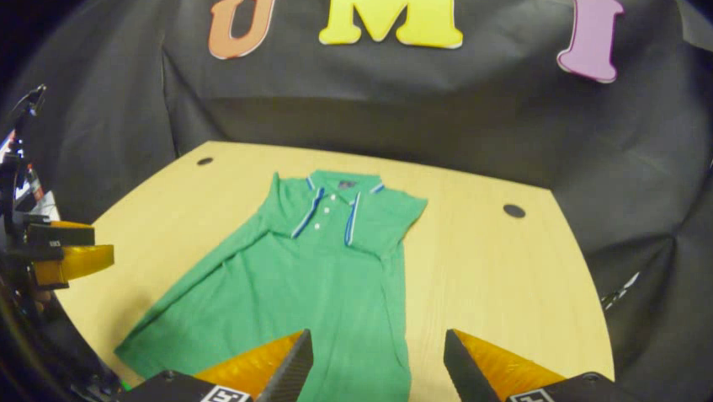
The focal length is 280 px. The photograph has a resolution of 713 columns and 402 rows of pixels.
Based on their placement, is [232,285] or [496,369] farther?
[232,285]

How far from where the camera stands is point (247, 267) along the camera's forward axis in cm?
37.9

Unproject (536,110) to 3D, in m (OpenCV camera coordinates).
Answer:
(0.406, -0.247, 0.490)

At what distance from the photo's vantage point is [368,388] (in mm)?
226

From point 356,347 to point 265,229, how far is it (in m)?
0.272

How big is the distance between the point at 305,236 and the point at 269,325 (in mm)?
189

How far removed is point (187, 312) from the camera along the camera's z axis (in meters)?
0.295

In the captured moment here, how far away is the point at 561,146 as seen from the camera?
513 mm

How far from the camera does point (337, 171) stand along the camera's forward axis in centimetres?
66.4

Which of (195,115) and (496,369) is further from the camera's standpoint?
(195,115)

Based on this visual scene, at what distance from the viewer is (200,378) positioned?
68 millimetres

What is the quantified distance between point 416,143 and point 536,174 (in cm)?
33.7

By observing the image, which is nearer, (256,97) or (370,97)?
(370,97)

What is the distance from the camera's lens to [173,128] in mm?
921

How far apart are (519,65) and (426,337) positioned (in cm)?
61.3

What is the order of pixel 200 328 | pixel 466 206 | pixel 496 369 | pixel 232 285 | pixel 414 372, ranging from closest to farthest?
1. pixel 496 369
2. pixel 414 372
3. pixel 200 328
4. pixel 232 285
5. pixel 466 206

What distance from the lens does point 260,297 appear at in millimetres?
333

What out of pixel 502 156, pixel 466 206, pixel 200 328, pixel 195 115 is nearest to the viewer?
pixel 200 328

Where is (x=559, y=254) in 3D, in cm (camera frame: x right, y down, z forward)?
(38.5, 11.1, 39.9)

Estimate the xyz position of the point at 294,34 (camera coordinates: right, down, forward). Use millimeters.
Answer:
(-175, -499, 569)

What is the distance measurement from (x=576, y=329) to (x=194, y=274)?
1.940 ft

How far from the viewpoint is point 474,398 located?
0.247ft

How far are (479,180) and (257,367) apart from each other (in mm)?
674
